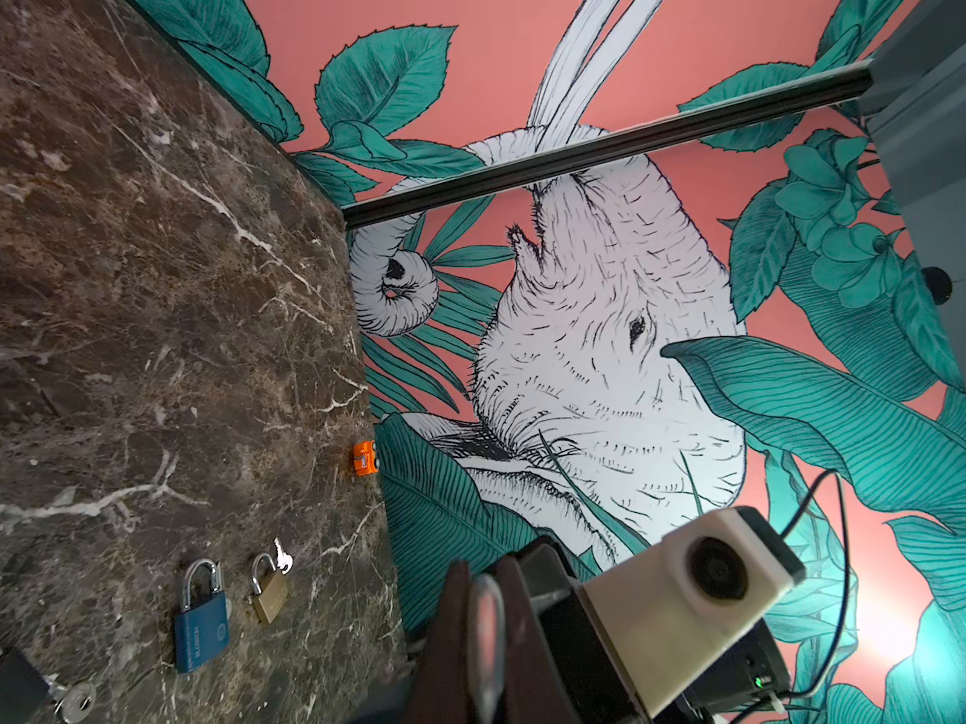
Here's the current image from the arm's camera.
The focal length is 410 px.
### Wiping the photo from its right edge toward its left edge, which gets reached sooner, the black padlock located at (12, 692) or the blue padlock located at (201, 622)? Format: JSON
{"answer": "the blue padlock"}

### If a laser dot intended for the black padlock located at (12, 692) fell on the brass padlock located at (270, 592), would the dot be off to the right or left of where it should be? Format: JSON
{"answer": "right"}

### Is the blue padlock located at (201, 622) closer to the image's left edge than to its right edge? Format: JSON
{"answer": "yes"}

